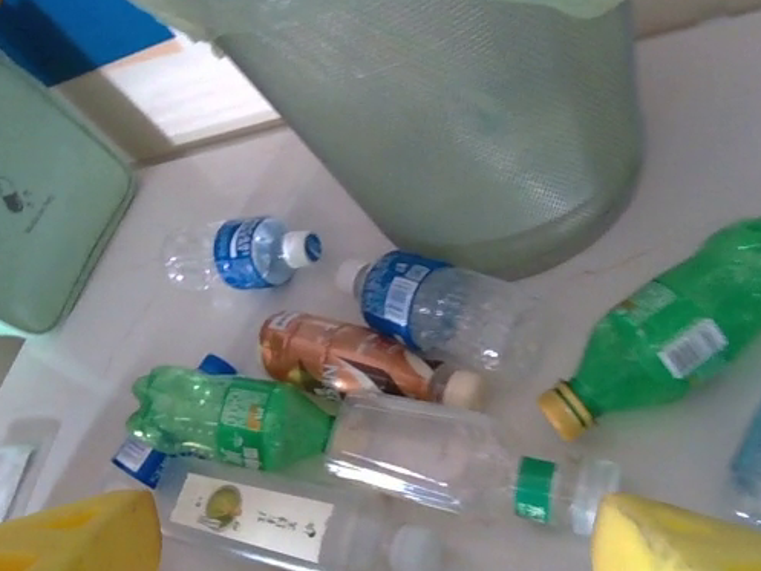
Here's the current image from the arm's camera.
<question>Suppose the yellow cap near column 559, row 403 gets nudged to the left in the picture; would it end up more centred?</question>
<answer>yes</answer>
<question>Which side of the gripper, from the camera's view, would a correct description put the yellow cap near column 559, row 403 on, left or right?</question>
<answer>right</answer>
